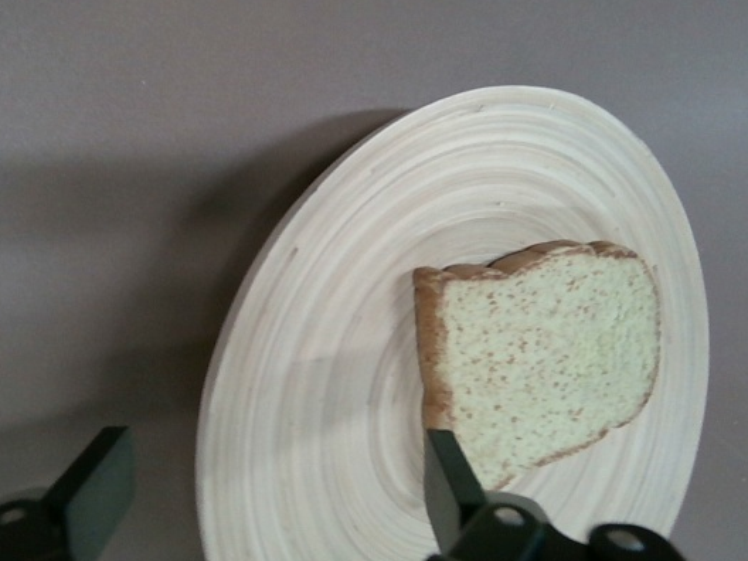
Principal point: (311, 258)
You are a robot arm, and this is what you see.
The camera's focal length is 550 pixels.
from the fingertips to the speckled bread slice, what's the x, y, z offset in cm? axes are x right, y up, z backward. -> (12.2, 2.0, -10.4)
